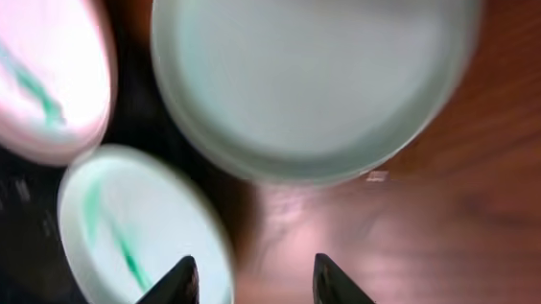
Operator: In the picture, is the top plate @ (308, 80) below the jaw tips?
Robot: No.
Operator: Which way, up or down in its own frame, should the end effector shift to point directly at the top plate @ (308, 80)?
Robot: Move up.
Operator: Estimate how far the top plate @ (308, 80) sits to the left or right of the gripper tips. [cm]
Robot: It comes to 4 cm to the right.
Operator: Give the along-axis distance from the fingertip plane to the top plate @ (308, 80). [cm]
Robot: Approx. 13 cm.
